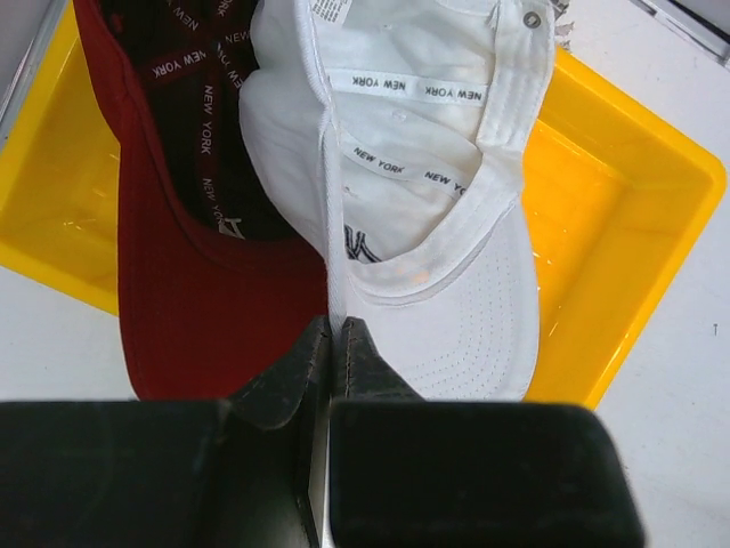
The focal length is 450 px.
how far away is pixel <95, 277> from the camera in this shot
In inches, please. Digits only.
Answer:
9.6
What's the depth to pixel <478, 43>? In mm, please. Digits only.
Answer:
246
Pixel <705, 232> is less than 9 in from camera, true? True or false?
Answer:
False
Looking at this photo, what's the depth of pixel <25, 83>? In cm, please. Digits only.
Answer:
28.9
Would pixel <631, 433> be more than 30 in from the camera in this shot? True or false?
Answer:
False
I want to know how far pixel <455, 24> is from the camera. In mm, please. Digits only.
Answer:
242
